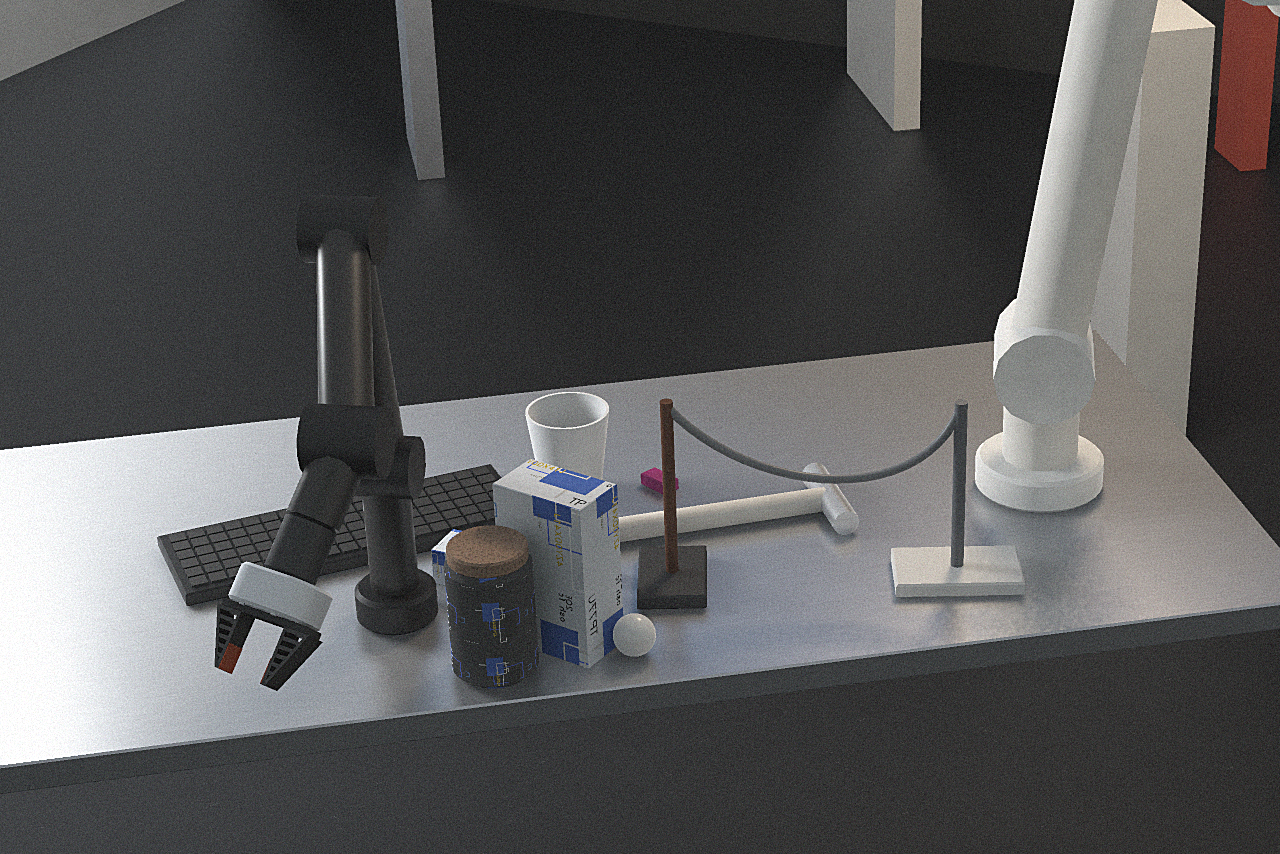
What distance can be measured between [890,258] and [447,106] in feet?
4.370

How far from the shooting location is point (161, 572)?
2.402 m

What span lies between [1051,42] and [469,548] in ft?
11.949

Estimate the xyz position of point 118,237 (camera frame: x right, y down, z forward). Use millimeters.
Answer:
(-1045, -380, 4838)

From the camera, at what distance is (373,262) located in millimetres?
2066

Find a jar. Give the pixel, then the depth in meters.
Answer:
[491,606], 2.145 meters

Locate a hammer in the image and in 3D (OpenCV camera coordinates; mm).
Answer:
(751, 511), at (112, 85, 2432)

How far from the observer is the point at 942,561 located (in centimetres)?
233.5

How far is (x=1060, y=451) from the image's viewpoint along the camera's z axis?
8.015 feet

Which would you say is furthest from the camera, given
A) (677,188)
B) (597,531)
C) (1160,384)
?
(677,188)

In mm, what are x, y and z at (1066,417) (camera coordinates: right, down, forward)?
(424, -9, 2401)

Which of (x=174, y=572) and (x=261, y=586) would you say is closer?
(x=261, y=586)

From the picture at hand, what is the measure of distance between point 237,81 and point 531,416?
3410mm

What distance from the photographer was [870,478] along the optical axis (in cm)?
228.4

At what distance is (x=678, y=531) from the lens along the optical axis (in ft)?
7.949

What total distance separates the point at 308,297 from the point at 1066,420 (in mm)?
2364

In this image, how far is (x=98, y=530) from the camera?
2.485 metres

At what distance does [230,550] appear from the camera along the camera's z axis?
240.2 centimetres
